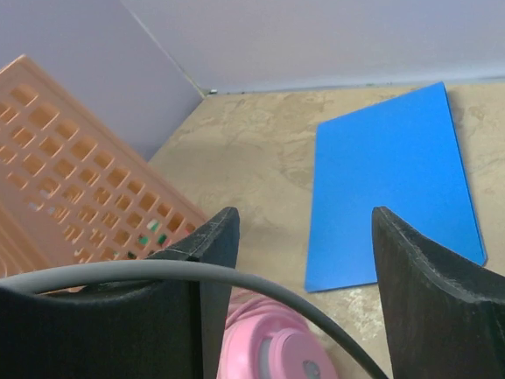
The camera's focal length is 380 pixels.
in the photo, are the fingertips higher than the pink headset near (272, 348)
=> yes
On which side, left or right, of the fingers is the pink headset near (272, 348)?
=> left
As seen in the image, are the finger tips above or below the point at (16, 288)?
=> above
